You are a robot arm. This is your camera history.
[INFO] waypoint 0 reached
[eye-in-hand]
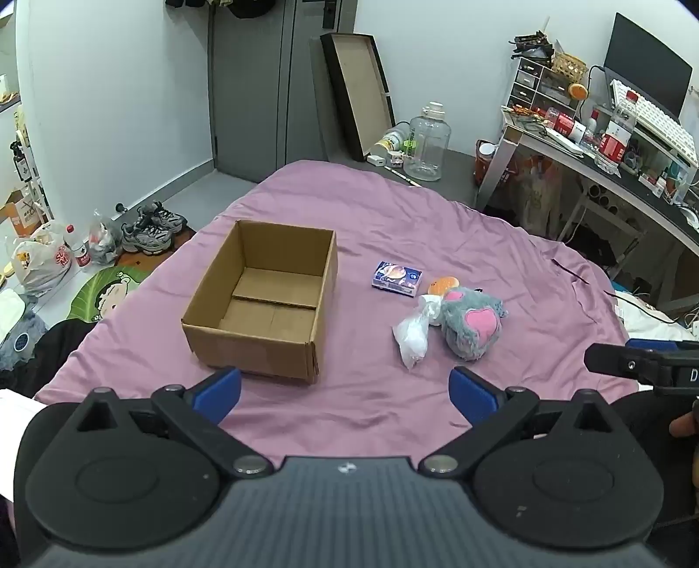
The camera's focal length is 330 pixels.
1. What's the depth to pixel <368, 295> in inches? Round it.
About 19 inches.
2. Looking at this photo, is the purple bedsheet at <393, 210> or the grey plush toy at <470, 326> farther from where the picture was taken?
My answer is the purple bedsheet.
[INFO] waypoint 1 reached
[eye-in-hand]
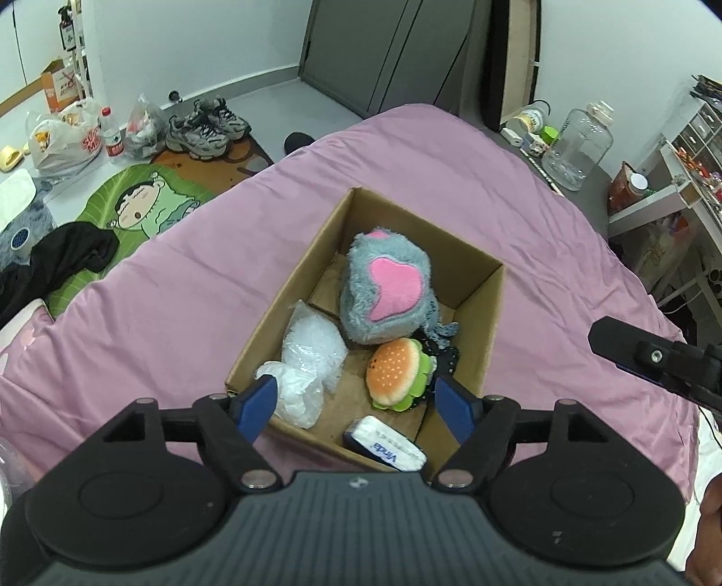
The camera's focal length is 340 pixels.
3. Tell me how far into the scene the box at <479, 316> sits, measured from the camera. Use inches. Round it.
Roughly 11 inches.
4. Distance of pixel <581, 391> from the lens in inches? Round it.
13 inches from the camera.
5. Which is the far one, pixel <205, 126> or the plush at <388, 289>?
I think pixel <205, 126>.
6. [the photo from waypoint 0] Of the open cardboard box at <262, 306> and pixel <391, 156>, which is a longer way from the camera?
pixel <391, 156>
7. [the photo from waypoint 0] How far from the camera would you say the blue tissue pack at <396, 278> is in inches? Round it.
It's 19 inches away.
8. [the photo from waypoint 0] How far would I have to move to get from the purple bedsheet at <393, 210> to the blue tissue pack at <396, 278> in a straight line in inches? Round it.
Close to 9 inches.
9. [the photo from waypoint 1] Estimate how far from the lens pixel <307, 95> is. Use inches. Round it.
About 50 inches from the camera.
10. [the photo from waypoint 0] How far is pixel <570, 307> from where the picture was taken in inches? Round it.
I'd estimate 20 inches.
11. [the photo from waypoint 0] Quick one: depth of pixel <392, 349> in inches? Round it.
It's about 17 inches away.
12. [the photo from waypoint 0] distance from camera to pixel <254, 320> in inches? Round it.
17 inches or so.
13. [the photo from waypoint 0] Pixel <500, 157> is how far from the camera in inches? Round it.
Approximately 26 inches.
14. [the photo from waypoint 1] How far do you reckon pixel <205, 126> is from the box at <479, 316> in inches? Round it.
The distance is about 40 inches.
